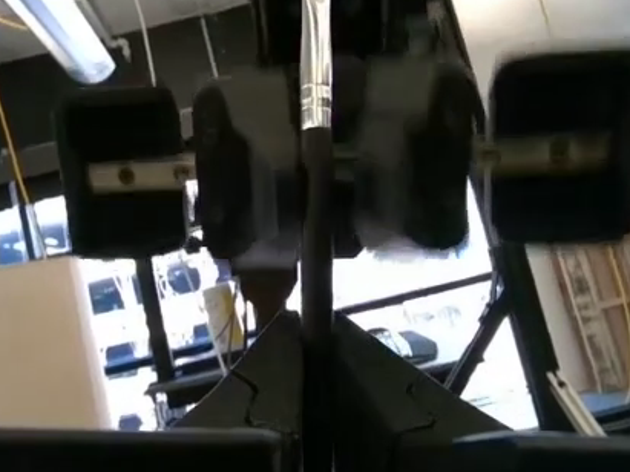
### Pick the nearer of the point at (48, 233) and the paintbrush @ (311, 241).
the paintbrush @ (311, 241)

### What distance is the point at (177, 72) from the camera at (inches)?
135.1 in

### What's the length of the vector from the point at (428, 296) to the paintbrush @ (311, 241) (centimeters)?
363.7 cm

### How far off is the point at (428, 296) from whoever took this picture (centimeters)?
361.7 cm

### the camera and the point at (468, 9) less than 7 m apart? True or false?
true

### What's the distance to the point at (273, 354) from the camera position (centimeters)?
8.0 cm

